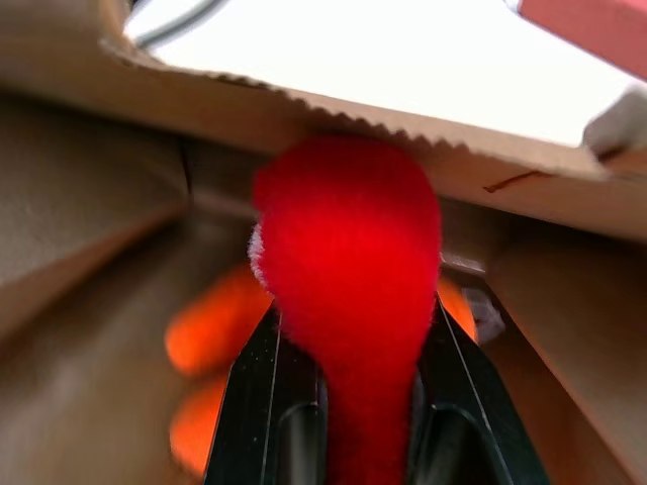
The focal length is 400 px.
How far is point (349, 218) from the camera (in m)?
0.062
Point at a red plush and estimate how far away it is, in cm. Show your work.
Location: (349, 263)
Edges: (275, 305), (432, 318)
Size in the image = √((432 - 275)² + (318 - 305)²) = 158 px
Physical size ≈ 2.5 cm
Distance from the camera = focal length × physical size / size in the image = 400 × 2.5 / 158 = 6.3 cm
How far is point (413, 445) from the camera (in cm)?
6.3
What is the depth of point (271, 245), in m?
0.066
